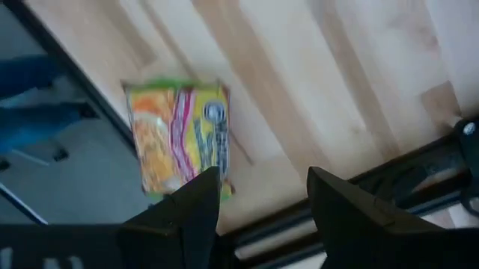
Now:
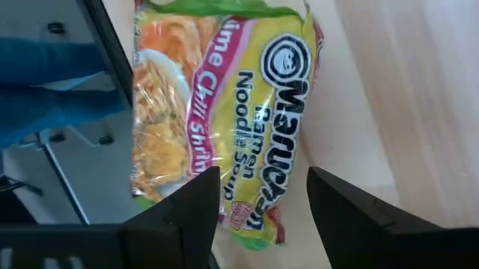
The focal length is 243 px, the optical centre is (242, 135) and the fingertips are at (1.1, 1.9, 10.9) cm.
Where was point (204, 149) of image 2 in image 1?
[183, 158]
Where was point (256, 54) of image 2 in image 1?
[199, 108]
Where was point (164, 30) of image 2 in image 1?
[146, 100]
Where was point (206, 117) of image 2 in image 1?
[181, 142]
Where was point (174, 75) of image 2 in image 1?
[158, 123]
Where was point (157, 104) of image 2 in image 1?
[150, 140]
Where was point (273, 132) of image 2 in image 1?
[216, 142]
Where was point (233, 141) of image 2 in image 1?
[198, 151]
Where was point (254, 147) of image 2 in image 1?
[209, 151]
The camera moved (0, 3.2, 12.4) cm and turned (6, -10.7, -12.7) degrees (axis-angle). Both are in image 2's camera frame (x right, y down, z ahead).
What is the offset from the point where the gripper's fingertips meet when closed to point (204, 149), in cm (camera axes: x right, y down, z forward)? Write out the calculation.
Same point in image 1: (183, 158)
Lens distortion: small
With the camera's turn undone = (183, 158) rotated by (-6, 10.7, 12.7) degrees = (222, 174)
Shift in y = 174 - 149 = 25 px
Pixels from centre = 174 - 135 = 39 px
Depth = (focal length * move down - pixels from centre * move ahead) / shift = (243 * 3.2 - 39 * 12.4) / 25 = (777.6 - 483.6) / 25 = 294 / 25 = 11.8 cm
Right of the camera = (x - centre x) * depth / focal length = (204 - 242) * 11.8 / 243 = -1.8 cm
Down from the camera = (y - centre y) * depth / focal length = (149 - 135) * 11.8 / 243 = 0.7 cm
Offset = (right, down, depth) - fingertips = (-1.8, 0.7, 11.8) - (1.1, 1.9, 10.9) = (-2.9, -1.2, 0.9) cm
Between the fingers? maybe
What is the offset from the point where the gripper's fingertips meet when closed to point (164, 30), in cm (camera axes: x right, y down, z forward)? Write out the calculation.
Same point in image 1: (146, 100)
Lens distortion: small
With the camera's turn undone = (146, 100) rotated by (-6, 10.7, 12.7) degrees = (202, 113)
Shift in y = 113 - 30 = 83 px
Pixels from centre = 113 - 135 = -22 px
Depth = (focal length * move down - pixels from centre * move ahead) / shift = (243 * 3.2 - (-22) * 12.4) / 83 = (777.6 - (-272.8)) / 83 = 1050.4 / 83 = 12.7 cm
Right of the camera = (x - centre x) * depth / focal length = (164 - 242) * 12.7 / 243 = -4.1 cm
Down from the camera = (y - centre y) * depth / focal length = (30 - 135) * 12.7 / 243 = -5.5 cm
Offset = (right, down, depth) - fingertips = (-4.1, -5.5, 12.7) - (1.1, 1.9, 10.9) = (-5.2, -7.4, 1.8) cm
Between the fingers? no
